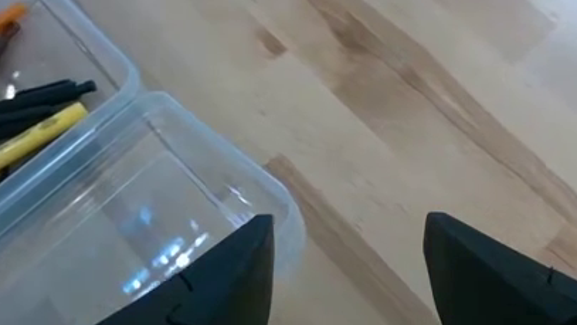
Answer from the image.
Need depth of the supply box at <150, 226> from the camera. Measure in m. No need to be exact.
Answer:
0.23 m
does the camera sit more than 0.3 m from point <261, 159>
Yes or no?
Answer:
no
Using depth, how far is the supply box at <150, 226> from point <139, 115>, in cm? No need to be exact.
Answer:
6 cm
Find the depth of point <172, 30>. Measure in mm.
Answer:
270 mm
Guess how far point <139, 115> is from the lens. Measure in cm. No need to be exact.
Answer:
25 cm
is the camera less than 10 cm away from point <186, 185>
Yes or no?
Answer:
no
